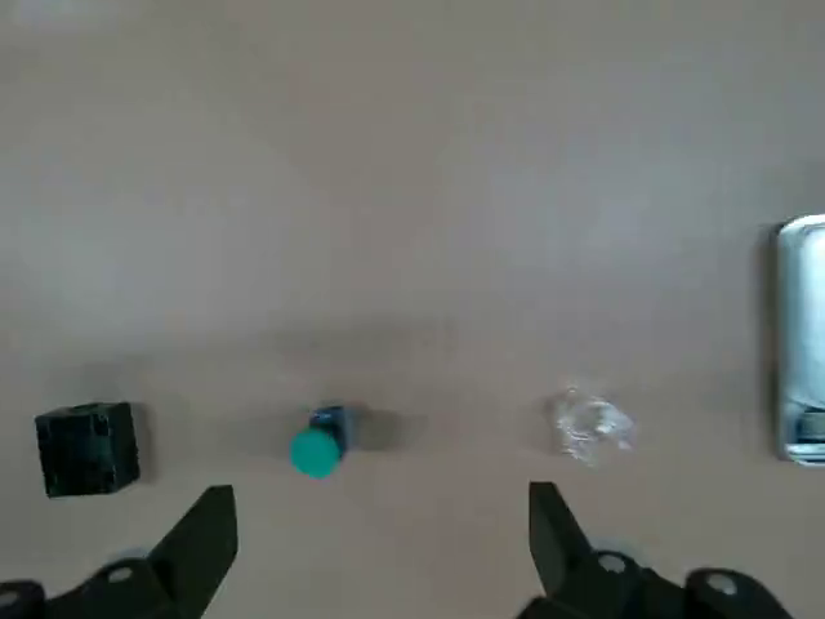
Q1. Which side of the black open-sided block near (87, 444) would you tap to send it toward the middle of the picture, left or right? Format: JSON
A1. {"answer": "left"}

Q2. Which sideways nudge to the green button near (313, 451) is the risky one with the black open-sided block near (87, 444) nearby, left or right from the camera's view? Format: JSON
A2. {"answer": "left"}

